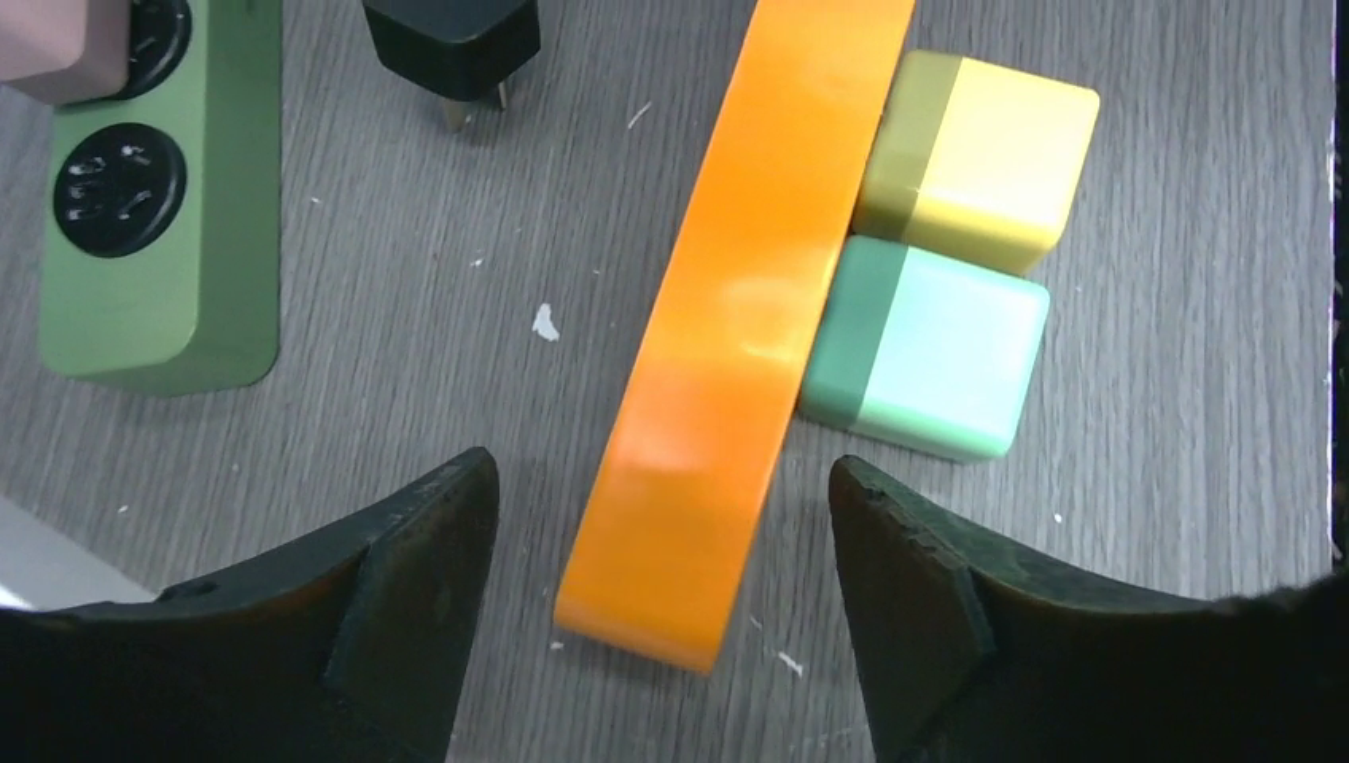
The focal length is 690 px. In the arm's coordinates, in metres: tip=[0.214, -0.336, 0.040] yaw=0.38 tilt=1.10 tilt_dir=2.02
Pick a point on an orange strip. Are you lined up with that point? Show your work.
Orange strip: pixel (705, 412)
Spot straight below the gripper: (662, 468)
Gap right in the picture ≈ 0.012 m
Gap up in the picture ≈ 0.007 m
Picture right, in the arm's axes = (cos(yaw), sin(yaw)) = (cos(0.38), sin(0.38)) = (0.929, 0.371)
Picture up, in the arm's axes = (-sin(yaw), cos(yaw)) = (-0.371, 0.929)
Move = gap right × picture right + gap up × picture up = 0.012 × (0.929, 0.371) + 0.007 × (-0.371, 0.929) = (0.009, 0.011) m
Target = tip + move = (0.214, -0.336) + (0.009, 0.011) = (0.223, -0.325) m
Length of the move = √(0.009² + 0.011²) = 0.014 m
Lined up (within 0.02 m)? 0.014 < 0.02, so yes
